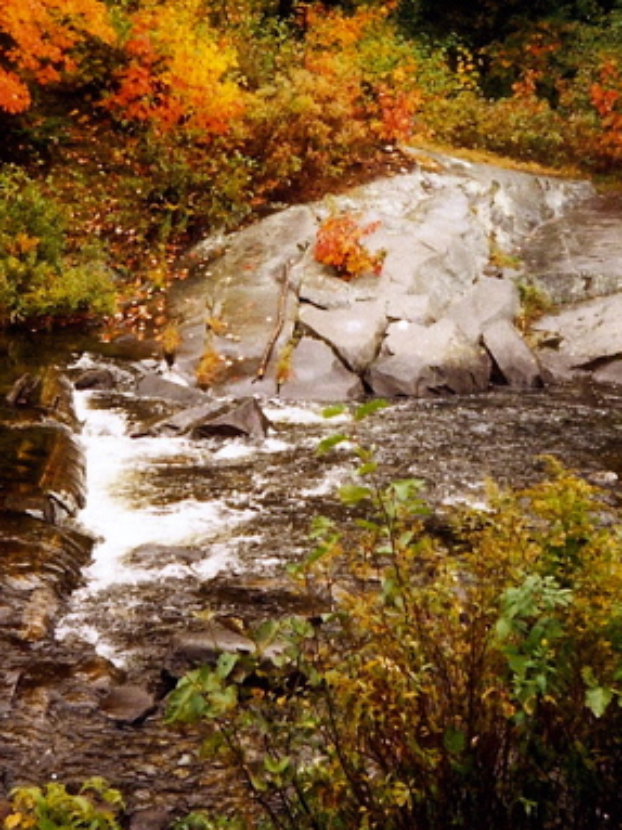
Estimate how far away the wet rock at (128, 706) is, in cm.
510.2
